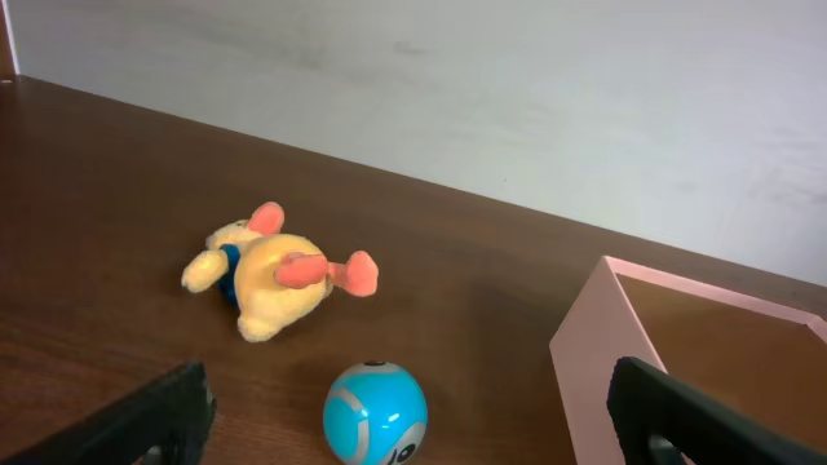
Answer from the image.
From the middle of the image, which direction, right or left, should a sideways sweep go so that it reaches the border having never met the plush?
Right.

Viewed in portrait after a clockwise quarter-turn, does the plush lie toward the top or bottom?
Top.

